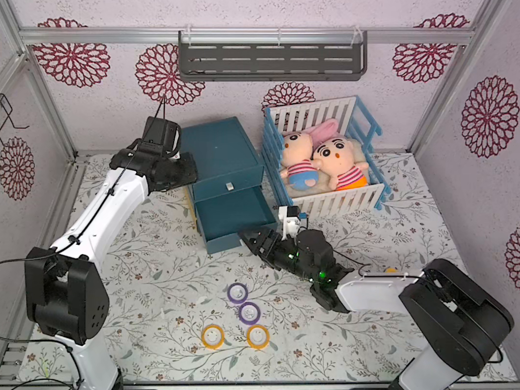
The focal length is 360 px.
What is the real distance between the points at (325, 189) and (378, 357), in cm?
45.2
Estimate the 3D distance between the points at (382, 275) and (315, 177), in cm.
47.7
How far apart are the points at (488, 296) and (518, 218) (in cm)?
48.5
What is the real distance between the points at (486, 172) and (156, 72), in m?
0.938
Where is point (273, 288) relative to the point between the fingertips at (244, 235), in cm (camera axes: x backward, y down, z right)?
-5.4, 14.3, 7.8
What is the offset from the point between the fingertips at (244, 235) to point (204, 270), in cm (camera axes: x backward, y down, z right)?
-8.9, 10.7, -10.3
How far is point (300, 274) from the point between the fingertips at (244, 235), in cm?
17.5
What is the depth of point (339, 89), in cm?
111.6
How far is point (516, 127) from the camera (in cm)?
85.3
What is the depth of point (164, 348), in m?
0.843
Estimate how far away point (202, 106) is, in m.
1.152
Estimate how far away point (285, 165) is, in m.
1.065
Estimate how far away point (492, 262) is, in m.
0.922
